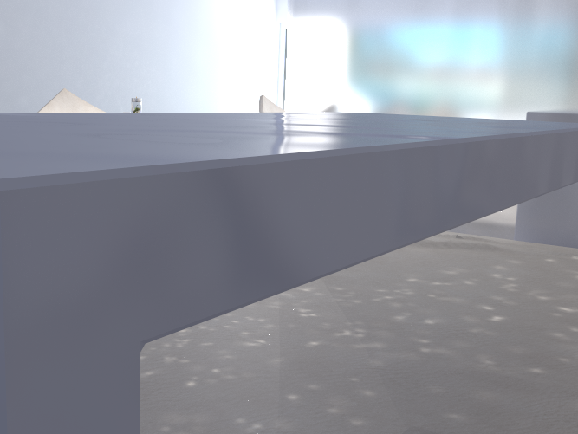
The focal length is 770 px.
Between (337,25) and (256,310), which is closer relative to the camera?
(256,310)

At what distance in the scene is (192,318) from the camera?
30 cm

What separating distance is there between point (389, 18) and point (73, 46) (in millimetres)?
7913

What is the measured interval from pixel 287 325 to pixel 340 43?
59.5 inches

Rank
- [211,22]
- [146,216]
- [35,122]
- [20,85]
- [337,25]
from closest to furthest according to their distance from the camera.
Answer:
[146,216], [35,122], [337,25], [20,85], [211,22]

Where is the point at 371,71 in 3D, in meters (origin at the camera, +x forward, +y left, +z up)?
(2.47, -0.26, 0.46)

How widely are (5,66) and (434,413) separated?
8.75m

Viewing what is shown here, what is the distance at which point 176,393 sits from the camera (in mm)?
941

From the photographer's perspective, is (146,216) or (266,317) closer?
(146,216)

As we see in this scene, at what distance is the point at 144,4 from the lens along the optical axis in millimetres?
10600

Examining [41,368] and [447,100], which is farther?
[447,100]

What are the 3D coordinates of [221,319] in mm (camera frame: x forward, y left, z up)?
(1233, 109, -165)

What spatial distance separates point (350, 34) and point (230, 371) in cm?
172

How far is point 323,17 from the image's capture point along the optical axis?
8.39 ft

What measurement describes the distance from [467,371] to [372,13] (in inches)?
64.4

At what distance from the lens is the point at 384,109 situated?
2.45 metres

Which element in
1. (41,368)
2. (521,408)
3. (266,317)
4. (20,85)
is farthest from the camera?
(20,85)

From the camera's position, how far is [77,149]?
1.09 ft

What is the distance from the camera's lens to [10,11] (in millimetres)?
8731

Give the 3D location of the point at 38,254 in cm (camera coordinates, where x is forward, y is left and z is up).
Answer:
(23, 8, -1)

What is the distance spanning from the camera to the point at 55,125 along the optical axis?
527 mm

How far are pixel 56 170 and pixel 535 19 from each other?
2.17m

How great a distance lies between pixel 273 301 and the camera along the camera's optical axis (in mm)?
1385
